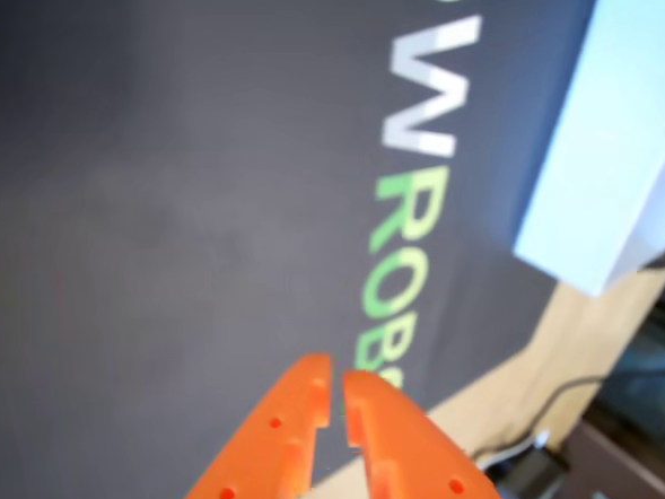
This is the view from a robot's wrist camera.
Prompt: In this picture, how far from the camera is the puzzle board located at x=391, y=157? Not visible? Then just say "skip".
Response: skip

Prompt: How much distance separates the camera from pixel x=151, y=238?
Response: Pixel x=151, y=238 is at a depth of 11 cm.

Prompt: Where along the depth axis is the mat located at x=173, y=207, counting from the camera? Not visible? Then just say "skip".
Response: Measured from the camera, the mat located at x=173, y=207 is 11 cm away.

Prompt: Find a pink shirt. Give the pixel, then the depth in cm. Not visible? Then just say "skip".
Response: skip

